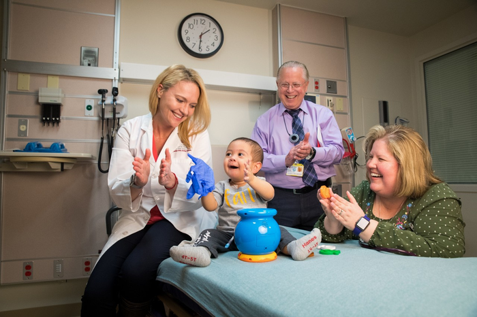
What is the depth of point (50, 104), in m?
2.79
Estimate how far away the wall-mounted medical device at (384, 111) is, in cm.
421.1
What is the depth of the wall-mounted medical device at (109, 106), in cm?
286.9
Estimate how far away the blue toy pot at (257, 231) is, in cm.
122.7
